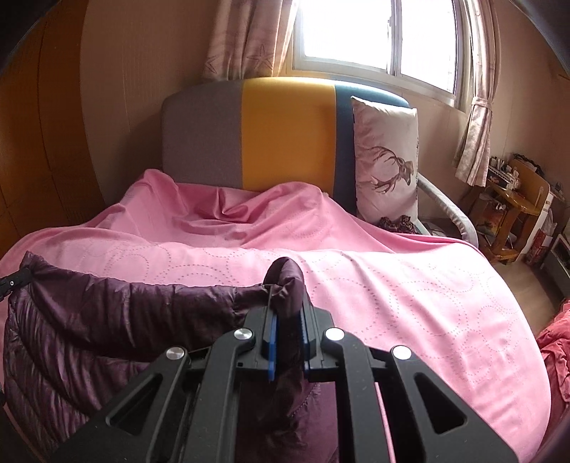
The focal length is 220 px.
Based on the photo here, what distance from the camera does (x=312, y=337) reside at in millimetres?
77

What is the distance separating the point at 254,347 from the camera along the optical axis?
7.4 centimetres

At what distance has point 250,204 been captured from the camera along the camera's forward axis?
795 millimetres

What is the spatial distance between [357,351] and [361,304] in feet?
0.895

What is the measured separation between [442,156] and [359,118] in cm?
80.7

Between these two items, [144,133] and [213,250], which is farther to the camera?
[144,133]

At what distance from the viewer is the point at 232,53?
2.259ft

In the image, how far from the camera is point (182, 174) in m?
0.825

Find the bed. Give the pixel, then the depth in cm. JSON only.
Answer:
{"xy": [392, 285], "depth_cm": 33.9}

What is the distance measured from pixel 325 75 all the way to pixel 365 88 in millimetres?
253

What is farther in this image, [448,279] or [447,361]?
[448,279]

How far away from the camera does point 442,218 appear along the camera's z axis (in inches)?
52.83

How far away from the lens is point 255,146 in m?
0.795

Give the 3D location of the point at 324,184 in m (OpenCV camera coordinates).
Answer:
(0.174, -0.214, 0.870)

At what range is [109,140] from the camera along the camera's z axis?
2.881ft

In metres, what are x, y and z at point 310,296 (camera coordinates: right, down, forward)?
(0.044, 0.092, 0.326)

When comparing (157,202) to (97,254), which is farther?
(157,202)

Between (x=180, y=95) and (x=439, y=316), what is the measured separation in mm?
1085
